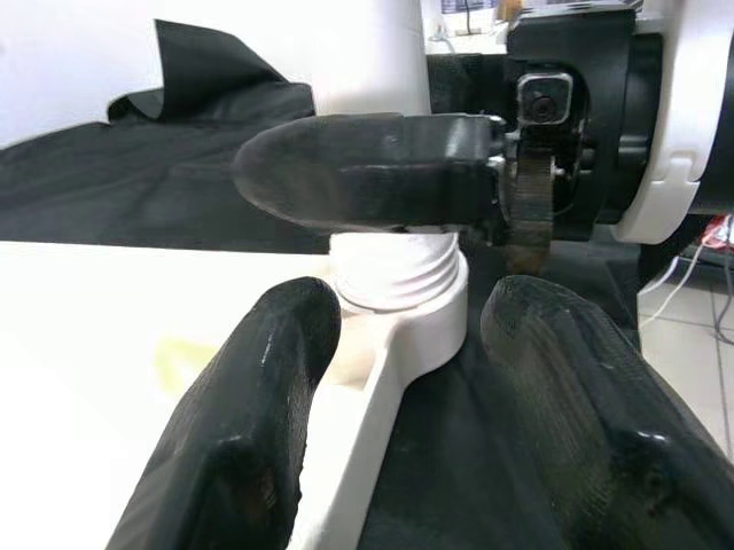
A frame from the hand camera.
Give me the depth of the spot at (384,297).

16.9 centimetres

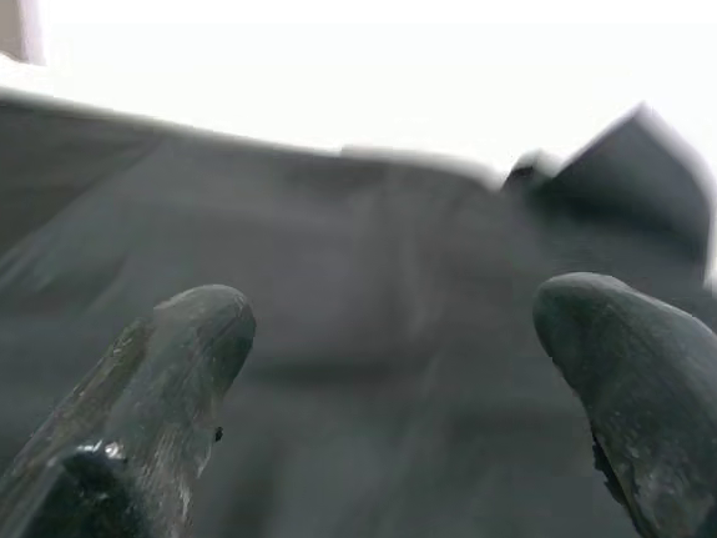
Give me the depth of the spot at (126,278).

23.0 centimetres

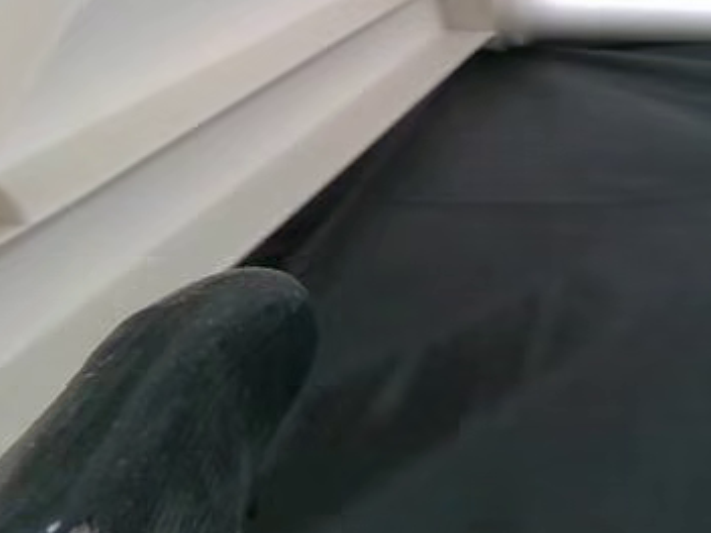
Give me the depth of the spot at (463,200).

33.0 centimetres

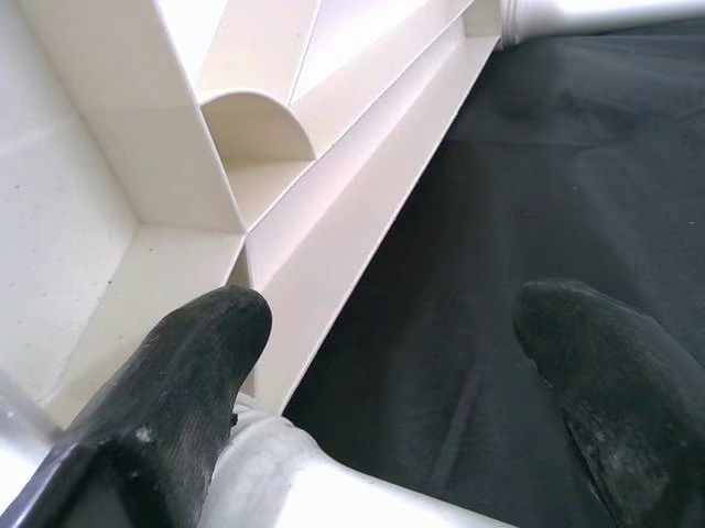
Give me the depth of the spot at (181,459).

6.3 centimetres

